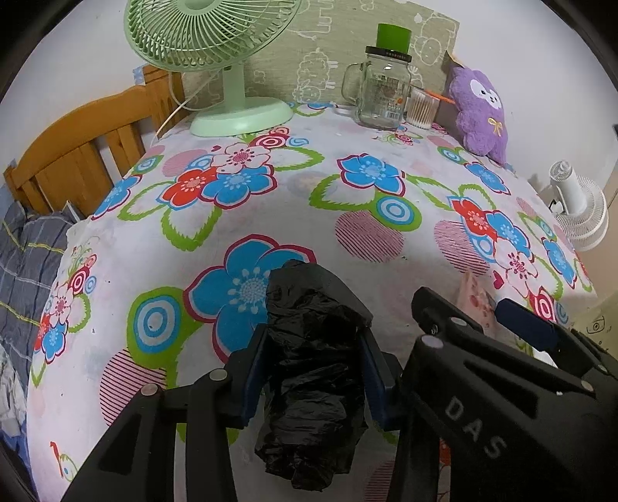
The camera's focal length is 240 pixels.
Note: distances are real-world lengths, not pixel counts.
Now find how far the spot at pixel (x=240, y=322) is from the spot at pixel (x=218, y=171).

~6.7 in

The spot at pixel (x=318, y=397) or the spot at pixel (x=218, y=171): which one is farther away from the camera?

the spot at pixel (x=218, y=171)

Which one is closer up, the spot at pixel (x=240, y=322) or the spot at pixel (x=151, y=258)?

the spot at pixel (x=240, y=322)

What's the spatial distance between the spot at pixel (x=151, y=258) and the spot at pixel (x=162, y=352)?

~3.0 in

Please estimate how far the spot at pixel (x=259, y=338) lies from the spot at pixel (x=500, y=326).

~6.5 in

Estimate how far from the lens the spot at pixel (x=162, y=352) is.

~4.4 in

